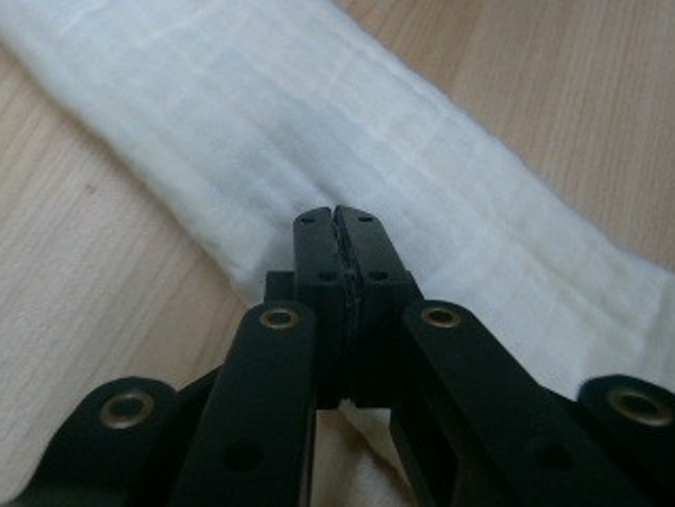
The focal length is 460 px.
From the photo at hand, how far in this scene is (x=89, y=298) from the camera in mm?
104

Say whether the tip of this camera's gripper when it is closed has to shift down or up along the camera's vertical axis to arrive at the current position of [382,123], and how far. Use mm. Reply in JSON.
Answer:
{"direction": "up", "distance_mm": 35}

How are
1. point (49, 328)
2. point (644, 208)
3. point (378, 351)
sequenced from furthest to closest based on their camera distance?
point (644, 208) > point (49, 328) > point (378, 351)

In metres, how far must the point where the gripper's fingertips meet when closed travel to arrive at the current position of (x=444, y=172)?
0.034

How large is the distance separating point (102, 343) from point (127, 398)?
0.051m

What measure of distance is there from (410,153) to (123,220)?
0.073 m

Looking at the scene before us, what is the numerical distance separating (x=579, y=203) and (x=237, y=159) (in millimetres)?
97

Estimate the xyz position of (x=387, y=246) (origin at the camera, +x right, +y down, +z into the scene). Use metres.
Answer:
(0.009, -0.001, 0.090)

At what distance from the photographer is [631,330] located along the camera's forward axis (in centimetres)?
11.2

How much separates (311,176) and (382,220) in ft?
0.064

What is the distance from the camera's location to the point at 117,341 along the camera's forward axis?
4.03 inches

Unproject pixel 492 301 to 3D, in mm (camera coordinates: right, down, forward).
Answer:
(35, 11, 106)

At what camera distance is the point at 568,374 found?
4.16 inches

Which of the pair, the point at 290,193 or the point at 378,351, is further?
the point at 290,193

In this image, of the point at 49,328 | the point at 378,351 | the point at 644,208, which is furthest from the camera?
the point at 644,208

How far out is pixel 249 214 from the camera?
0.328 ft

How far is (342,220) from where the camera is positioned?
0.100 meters

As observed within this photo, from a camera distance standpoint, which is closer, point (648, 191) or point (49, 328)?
point (49, 328)

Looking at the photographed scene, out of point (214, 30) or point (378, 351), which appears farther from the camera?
point (214, 30)

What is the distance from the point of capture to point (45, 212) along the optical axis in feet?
0.353

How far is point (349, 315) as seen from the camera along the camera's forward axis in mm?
82

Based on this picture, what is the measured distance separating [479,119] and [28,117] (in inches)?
4.94

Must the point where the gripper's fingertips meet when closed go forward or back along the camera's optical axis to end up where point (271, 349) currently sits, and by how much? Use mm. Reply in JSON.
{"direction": "back", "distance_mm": 46}

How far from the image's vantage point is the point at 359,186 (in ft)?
0.354

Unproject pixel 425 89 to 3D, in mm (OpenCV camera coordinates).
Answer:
(24, -46, 131)

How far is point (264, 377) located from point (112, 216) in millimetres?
73

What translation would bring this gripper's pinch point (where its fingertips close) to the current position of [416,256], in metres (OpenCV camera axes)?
(0.017, -0.001, -0.005)
